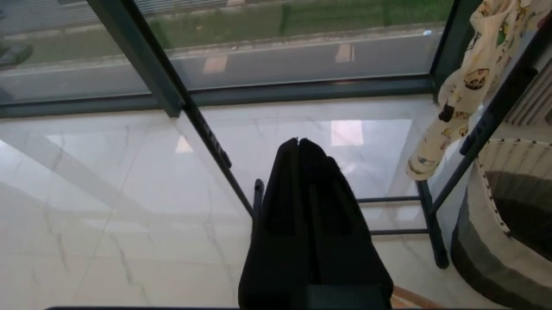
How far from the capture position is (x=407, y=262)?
105.2 centimetres

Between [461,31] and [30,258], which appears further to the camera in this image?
[30,258]

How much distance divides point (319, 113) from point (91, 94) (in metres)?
1.44

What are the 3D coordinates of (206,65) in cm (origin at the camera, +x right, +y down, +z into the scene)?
(-36.1, -50.3, 152.0)

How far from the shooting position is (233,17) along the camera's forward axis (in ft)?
4.18

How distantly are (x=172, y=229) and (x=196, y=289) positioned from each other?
29.6cm

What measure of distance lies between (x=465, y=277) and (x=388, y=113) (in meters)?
0.80

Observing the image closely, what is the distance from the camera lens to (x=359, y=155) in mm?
1329

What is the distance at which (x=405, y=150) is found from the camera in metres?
1.30

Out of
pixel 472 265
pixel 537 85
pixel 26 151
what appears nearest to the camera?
pixel 472 265

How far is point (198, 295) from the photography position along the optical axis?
1107 millimetres

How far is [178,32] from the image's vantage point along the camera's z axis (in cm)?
136.1

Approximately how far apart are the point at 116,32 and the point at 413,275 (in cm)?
156.8

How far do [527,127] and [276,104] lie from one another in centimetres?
119.6

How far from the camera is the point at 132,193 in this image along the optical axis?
4.644 feet

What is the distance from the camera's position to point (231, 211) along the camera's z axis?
1.28 metres

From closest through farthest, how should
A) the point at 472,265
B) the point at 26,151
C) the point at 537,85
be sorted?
the point at 472,265 < the point at 537,85 < the point at 26,151

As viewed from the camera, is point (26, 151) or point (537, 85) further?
point (26, 151)

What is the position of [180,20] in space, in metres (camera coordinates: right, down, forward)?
(-0.434, -0.646, 1.308)

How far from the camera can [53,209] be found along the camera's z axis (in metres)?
1.44

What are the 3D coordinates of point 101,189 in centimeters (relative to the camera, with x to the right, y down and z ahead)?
(-89.8, 16.6, 145.8)

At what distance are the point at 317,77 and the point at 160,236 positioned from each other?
3.700 feet

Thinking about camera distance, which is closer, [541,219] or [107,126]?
[541,219]
